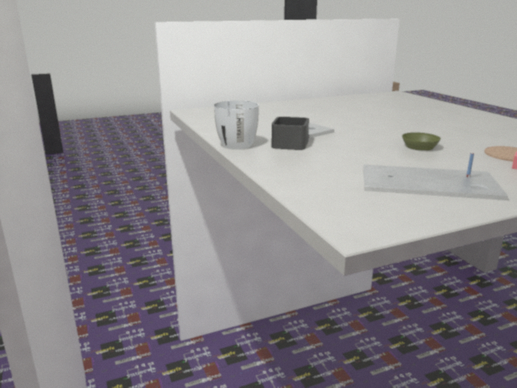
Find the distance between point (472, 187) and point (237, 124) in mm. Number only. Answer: 452
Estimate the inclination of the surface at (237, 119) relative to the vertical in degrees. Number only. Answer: 2
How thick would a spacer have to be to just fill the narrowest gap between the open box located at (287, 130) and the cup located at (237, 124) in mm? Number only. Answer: 29
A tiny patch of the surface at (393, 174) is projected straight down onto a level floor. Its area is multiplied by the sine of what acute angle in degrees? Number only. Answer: 89
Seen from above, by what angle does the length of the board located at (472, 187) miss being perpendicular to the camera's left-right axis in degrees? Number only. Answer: 79
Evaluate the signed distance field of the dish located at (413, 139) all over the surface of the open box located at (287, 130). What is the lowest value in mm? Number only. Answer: 199
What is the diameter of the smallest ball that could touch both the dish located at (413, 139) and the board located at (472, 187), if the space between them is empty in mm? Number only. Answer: 127
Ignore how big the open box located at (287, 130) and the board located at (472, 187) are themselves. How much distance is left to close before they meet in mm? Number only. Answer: 156
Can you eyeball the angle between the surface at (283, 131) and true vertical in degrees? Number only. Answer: 0
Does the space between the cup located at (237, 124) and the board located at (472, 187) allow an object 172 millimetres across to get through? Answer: Yes.
